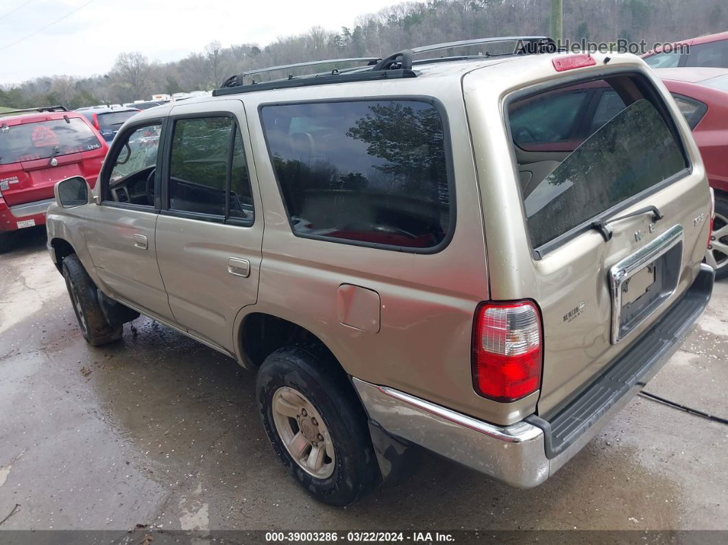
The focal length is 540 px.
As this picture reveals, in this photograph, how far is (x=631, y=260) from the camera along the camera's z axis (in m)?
2.07

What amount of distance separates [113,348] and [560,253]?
3912mm

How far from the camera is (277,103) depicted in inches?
95.0

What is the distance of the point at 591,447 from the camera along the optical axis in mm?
2789

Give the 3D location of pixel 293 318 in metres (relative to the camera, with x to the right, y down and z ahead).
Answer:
(-0.30, 0.20, 2.31)

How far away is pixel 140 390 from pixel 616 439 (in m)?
3.06

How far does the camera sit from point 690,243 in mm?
2561

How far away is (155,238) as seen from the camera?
123 inches

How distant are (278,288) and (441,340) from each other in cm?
84

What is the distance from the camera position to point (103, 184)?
3.74m

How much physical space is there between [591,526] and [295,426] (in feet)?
4.62

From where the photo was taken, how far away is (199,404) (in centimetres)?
356

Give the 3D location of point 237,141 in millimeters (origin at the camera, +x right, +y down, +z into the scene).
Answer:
(-601, -622, 2578)

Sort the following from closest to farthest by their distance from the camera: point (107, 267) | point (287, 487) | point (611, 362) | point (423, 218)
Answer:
point (423, 218)
point (611, 362)
point (287, 487)
point (107, 267)

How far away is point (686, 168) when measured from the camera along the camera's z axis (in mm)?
2625

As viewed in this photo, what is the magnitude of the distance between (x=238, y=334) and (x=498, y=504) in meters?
1.49

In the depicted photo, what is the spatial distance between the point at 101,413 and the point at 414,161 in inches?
114

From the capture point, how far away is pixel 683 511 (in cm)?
234

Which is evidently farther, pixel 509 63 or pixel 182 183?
pixel 182 183

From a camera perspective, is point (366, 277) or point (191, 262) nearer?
point (366, 277)

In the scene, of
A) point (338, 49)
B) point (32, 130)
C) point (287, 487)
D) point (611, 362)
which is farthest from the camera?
point (338, 49)

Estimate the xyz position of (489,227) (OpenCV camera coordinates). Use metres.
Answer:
(0.39, -0.14, 1.68)

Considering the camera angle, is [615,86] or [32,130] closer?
[615,86]
